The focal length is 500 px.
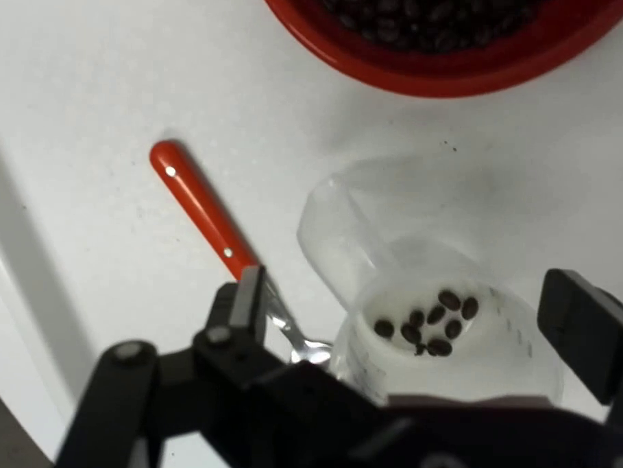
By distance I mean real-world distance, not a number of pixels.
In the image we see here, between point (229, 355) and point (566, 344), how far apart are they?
0.099 metres

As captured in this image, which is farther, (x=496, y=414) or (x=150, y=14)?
(x=150, y=14)

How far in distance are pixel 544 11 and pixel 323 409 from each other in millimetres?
183

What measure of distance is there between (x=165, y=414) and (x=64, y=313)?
19.7 cm

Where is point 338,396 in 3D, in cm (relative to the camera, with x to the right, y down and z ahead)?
(0.5, 2.9, 8.9)

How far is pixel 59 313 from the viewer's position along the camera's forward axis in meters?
0.275

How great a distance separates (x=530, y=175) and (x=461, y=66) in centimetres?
7.2

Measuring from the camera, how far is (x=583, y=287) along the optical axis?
0.470ft

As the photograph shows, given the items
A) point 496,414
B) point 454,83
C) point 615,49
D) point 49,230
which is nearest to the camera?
point 496,414

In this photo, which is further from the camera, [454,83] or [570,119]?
[570,119]

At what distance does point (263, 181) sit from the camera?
250 millimetres

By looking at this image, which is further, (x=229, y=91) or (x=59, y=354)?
(x=59, y=354)

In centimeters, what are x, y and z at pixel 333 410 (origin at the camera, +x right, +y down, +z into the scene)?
(0.4, 3.0, 8.5)

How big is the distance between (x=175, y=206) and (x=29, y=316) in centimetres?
10.2

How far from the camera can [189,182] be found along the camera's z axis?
0.244 meters

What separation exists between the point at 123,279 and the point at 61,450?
19.9 cm

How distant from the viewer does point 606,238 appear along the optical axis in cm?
23.8

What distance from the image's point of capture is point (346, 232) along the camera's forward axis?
245 mm

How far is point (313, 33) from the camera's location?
0.604 ft

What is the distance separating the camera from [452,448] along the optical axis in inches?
3.00

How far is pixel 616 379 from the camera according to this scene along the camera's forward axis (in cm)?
12.6

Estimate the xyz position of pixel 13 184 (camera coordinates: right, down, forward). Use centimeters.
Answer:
(-15.7, -2.6, 26.3)

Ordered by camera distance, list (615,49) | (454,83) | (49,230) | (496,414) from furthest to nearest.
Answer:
1. (49,230)
2. (615,49)
3. (454,83)
4. (496,414)
